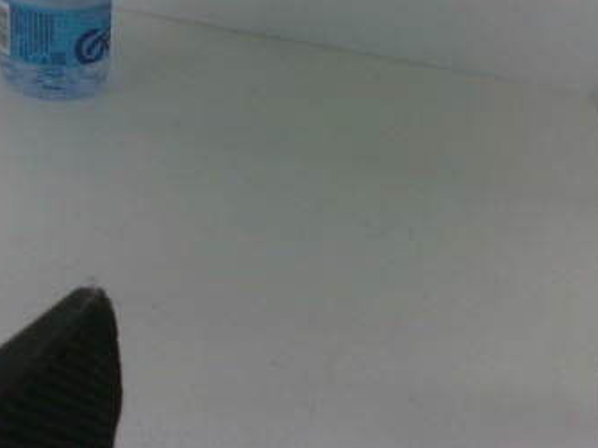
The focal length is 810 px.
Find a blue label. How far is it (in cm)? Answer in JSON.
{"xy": [47, 36], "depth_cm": 47.9}
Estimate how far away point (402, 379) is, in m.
0.35
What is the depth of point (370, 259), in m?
0.42
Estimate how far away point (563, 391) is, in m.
0.36
